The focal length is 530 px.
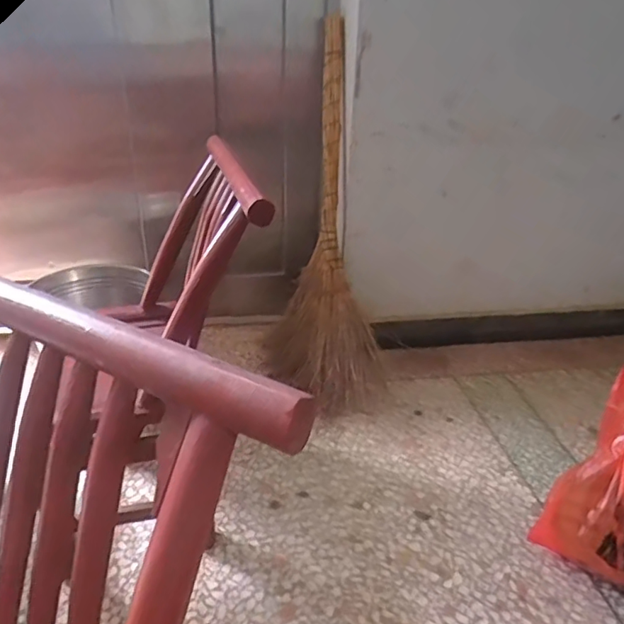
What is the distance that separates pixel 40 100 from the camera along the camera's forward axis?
1415mm

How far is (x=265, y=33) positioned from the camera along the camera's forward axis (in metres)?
1.276

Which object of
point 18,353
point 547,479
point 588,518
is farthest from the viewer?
point 547,479

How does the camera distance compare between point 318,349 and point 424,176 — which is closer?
point 318,349

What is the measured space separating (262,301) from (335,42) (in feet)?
2.625

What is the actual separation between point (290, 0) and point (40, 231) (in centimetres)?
97.2

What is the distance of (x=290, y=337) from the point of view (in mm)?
1438

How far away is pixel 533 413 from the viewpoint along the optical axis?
4.256ft

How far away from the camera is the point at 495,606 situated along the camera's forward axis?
0.887m

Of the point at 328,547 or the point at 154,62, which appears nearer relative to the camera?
the point at 328,547

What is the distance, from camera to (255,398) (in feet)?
1.074

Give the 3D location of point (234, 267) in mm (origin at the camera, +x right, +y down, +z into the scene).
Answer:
(-246, -141, 1677)

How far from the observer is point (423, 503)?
1069 millimetres

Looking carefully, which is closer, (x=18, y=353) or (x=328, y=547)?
(x=18, y=353)

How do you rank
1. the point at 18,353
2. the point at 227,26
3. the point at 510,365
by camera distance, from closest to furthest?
1. the point at 18,353
2. the point at 227,26
3. the point at 510,365

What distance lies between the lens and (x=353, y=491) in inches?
42.78

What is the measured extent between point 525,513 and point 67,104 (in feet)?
4.914

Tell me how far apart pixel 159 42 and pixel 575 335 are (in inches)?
53.73

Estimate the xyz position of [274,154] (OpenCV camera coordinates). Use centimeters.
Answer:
(-10.3, -43.5, 146.0)

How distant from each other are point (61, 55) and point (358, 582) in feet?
4.639

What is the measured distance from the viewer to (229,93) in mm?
1390

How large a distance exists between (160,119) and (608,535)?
140.9 cm

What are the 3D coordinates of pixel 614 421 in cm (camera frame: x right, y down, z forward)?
(51.5, 18.7, 91.4)
